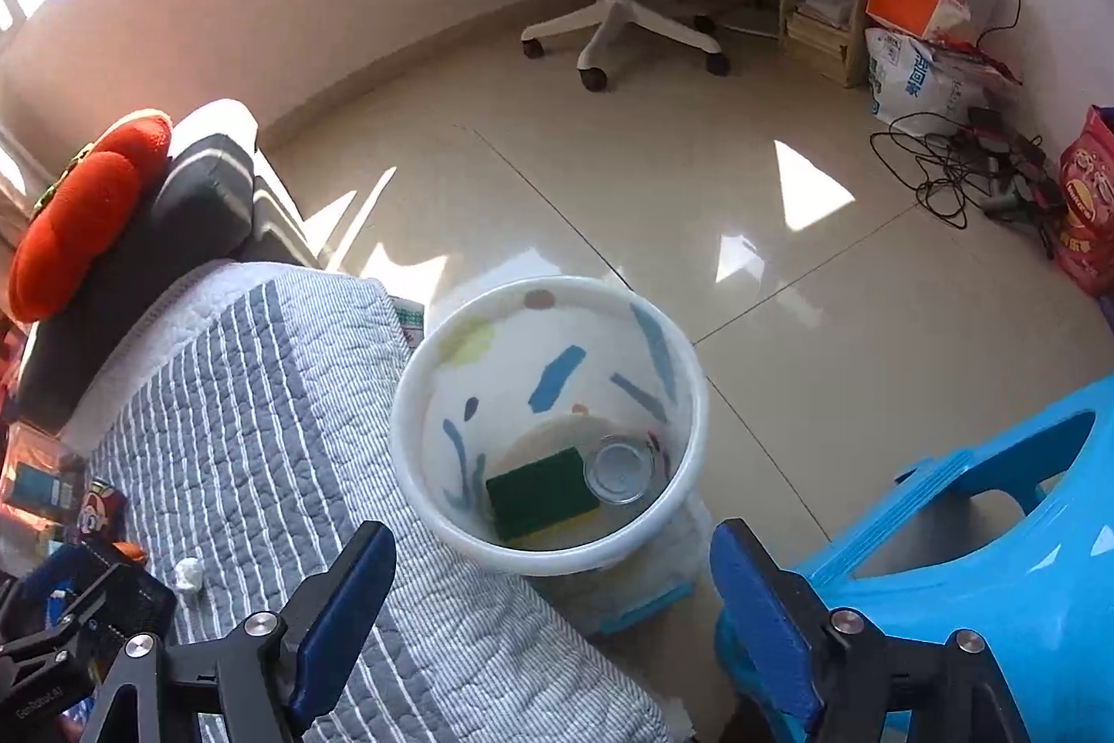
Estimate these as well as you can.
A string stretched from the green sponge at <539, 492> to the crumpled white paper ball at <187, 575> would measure 315 millimetres.
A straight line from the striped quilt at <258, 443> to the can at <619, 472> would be 315 millimetres long.
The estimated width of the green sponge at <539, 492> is 57 millimetres.
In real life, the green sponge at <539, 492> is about 81 millimetres long.
